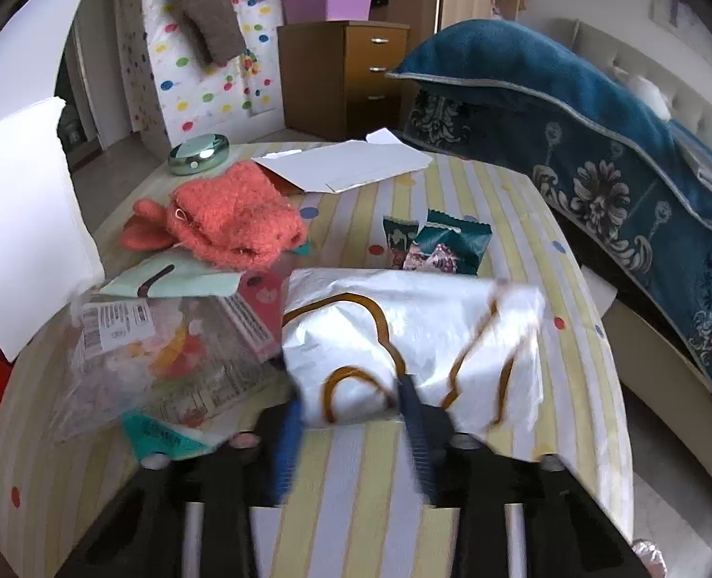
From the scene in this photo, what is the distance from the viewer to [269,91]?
1173mm

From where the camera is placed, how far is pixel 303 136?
127.9cm

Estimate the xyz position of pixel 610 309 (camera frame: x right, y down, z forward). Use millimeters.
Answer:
(412, 24, 358)

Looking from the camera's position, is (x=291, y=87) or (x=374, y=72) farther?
(x=291, y=87)

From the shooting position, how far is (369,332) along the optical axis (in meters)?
0.113

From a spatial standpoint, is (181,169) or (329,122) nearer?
(181,169)

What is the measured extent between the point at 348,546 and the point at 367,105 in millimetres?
1382

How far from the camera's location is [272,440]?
7.7 cm

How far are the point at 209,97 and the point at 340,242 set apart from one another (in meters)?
1.277

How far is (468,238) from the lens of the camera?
0.147m

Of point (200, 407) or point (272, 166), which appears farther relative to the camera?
point (272, 166)

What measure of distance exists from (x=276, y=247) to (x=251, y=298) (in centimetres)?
2.6

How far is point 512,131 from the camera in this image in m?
0.333

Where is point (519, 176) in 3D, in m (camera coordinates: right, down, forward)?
(0.175, -0.124, 0.276)

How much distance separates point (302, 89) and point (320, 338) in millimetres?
1406

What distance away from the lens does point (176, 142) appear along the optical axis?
3.307ft

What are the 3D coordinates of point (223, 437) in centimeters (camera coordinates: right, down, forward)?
(-5.5, 6.1, 10.5)

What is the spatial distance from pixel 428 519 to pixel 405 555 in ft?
0.057

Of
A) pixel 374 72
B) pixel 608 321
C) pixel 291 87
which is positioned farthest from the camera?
pixel 291 87

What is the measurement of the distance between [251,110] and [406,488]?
59.01 inches

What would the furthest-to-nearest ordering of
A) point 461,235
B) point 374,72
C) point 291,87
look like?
point 291,87 > point 374,72 > point 461,235

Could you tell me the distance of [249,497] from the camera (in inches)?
2.18

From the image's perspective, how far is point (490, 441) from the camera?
10.7 centimetres
